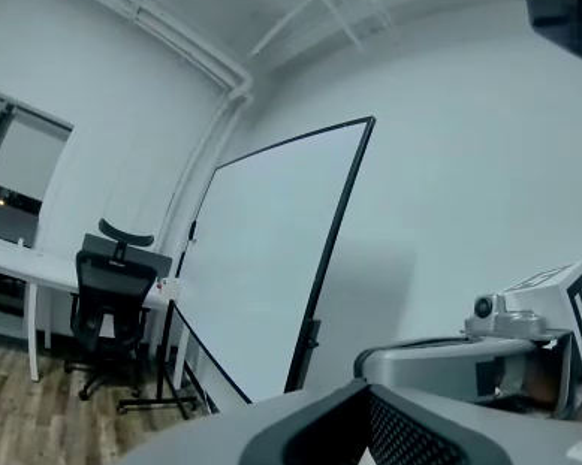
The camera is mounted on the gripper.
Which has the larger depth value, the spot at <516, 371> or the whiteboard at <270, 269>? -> The whiteboard at <270, 269>.
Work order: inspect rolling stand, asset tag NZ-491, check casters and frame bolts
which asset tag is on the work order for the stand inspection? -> NZ-491
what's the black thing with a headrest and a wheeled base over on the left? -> an office chair
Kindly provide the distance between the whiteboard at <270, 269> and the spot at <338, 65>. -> 2.150 m.
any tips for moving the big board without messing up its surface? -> Hold it by the dark frame, keep off the white surface, and move it slowly so it doesn't tip.
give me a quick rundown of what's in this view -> It's an office-type room with pale walls, a wood-look floor and pipes running along the upper wall. A big blank board on a stand is in the middle, with a desk and a dark chair to its left. Grey and black hardware fills the near foreground at the lower right.
